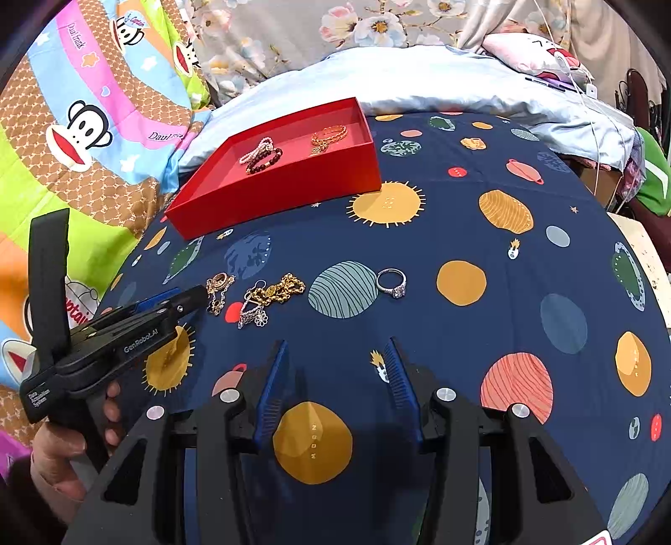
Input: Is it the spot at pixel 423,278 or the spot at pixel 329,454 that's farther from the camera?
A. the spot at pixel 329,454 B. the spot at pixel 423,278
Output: B
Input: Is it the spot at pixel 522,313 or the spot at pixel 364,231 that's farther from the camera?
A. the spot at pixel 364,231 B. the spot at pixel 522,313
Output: A
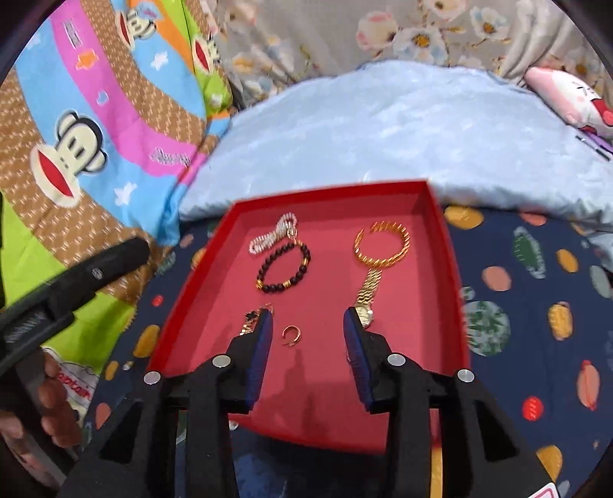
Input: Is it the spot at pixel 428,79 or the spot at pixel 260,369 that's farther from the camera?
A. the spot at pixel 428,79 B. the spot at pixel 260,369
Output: A
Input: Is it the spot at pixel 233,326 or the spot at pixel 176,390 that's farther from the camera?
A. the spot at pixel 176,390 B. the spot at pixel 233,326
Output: B
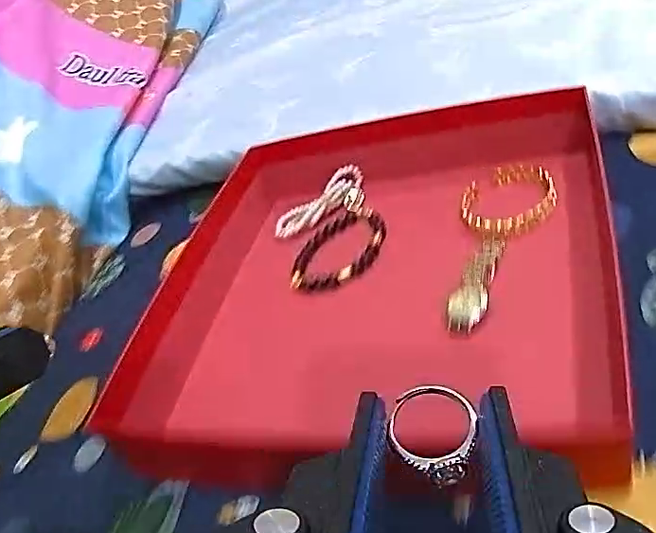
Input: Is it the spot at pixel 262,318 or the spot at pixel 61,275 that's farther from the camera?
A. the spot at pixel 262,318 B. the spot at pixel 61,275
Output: B
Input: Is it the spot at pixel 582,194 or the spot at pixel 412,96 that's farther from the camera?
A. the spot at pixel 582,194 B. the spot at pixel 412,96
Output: B
